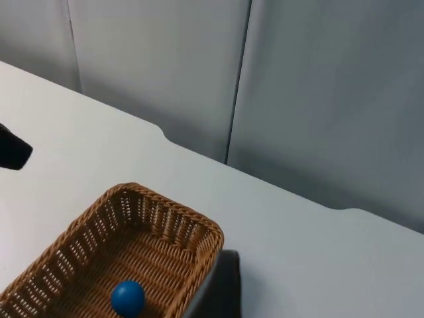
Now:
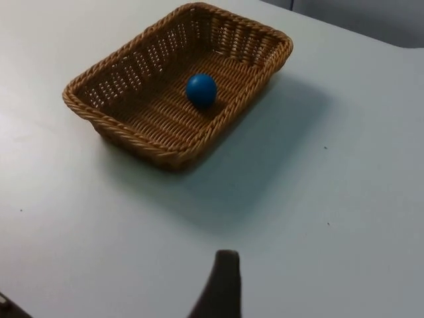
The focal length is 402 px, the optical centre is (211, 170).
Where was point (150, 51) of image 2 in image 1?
[73, 248]
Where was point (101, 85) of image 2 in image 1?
[15, 305]
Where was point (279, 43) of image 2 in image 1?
[211, 233]
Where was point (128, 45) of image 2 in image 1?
[48, 251]
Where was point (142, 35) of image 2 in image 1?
[64, 235]
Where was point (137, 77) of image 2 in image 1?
[58, 281]
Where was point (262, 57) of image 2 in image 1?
[194, 241]
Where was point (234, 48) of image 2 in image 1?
[166, 230]
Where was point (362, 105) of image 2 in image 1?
[296, 291]
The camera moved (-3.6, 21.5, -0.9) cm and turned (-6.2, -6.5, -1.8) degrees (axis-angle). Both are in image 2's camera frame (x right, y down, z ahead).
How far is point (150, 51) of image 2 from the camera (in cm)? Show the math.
In image 1: (73, 248)
Lens distortion: small
With the camera's turn undone = (73, 248) rotated by (6.2, 6.5, 1.8) degrees = (122, 198)
Shift in y = 198 - 51 = 147 px
Pixels from centre = 198 - 170 = 28 px
Depth = (focal length * move down - pixels from centre * move ahead) / shift = (402 * 21.5 - 28 * (-0.9)) / 147 = (8643 - (-25.2)) / 147 = 8668.2 / 147 = 59.0 cm
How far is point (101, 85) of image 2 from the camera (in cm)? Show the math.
In image 1: (15, 305)
Lens distortion: small
With the camera's turn undone = (15, 305) rotated by (6.2, 6.5, 1.8) degrees = (70, 248)
Shift in y = 248 - 85 = 163 px
Pixels from centre = 248 - 170 = 78 px
Depth = (focal length * move down - pixels from centre * move ahead) / shift = (402 * 21.5 - 78 * (-0.9)) / 163 = (8643 - (-70.2)) / 163 = 8713.2 / 163 = 53.5 cm
